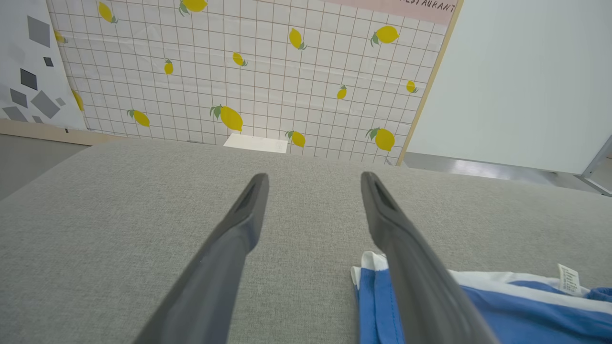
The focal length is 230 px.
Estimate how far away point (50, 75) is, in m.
0.754
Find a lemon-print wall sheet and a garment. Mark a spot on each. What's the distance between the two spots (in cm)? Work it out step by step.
Lemon-print wall sheet: pixel (302, 68), depth ~ 75.7 cm
Garment: pixel (532, 314), depth ~ 16.9 cm
Difference in the image plane ~ 46.4 cm
Depth difference = 75.7 - 16.9 = 58.8 cm
Distance = sqrt(difference in the image plane**2 + depth difference**2) = sqrt(46.4**2 + 58.8**2) = 74.9 cm
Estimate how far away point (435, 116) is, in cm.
100.5
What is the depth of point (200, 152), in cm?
35.4
